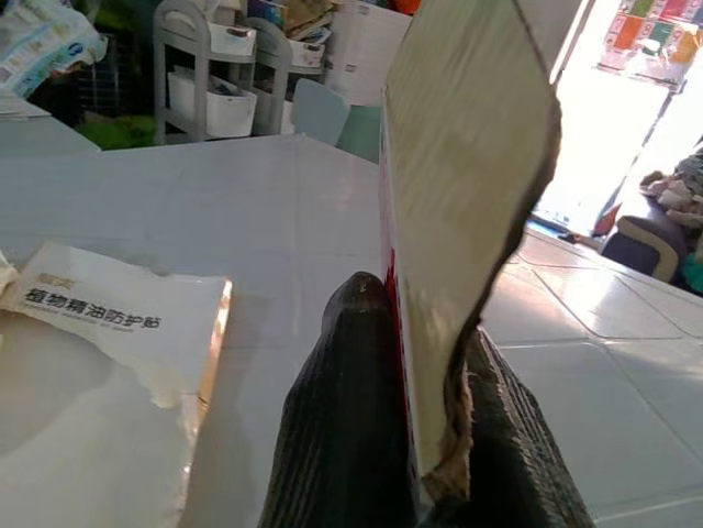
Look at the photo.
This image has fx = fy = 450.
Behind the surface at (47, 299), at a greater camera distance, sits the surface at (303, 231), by 17 cm.
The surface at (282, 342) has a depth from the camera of 24 cm.
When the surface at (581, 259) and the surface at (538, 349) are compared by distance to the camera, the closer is the surface at (538, 349).
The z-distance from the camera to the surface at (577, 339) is 33 cm.
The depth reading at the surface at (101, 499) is 14 cm.
